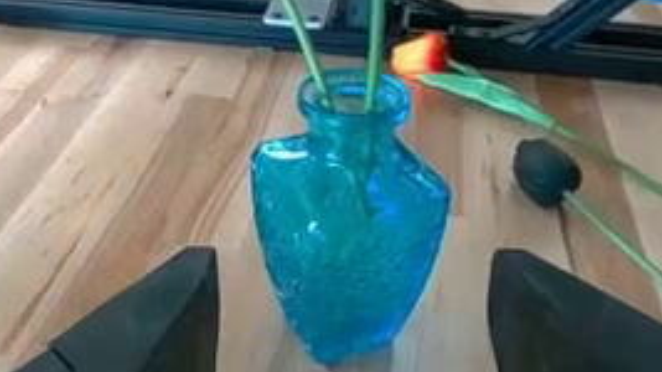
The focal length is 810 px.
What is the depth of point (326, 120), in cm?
31.9
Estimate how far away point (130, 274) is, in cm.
42.3
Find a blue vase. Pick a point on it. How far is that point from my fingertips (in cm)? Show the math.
Where the fingertips would meet: at (365, 292), depth ≈ 11.0 cm
Blue vase: at (348, 194), depth ≈ 32.7 cm
Ahead = object depth − fingertip depth = 32.7 − 11.0 = 21.7 cm
Right of the fingertips ≈ 1.3 cm
Down from the fingertips ≈ -0.2 cm
Total distance = √(ahead² + right² + down²) = √(21.7² + 1.3² + (-0.2)²) = 21.7 cm
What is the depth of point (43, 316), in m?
0.39
